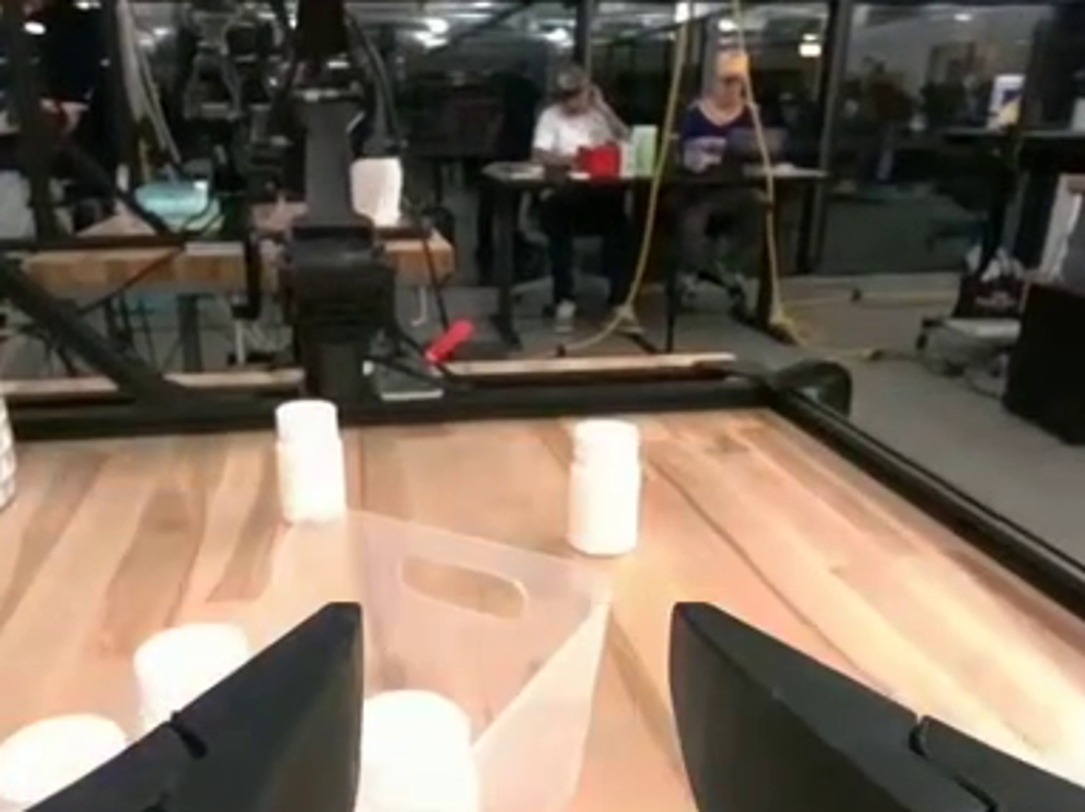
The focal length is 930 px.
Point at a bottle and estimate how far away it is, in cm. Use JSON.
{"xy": [609, 469], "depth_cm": 51.2}
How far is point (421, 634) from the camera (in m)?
0.385
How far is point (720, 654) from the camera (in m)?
0.090
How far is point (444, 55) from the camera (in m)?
3.821
